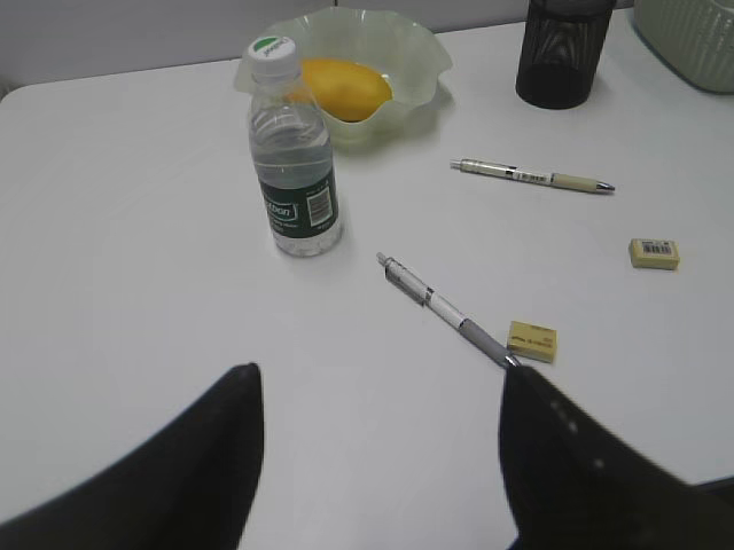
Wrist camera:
Prompt: I'm curious how wide the bottle at (x=289, y=134) is.
1) 27mm
2) 56mm
Response: 2

Prompt: What's the actual width across the eraser at (x=529, y=340)?
1) 66mm
2) 32mm
Response: 2

Prompt: Need the farther of the bottle at (x=289, y=134) and the silver pen at (x=475, y=166) from the camera.
1) the silver pen
2) the bottle
Response: 1

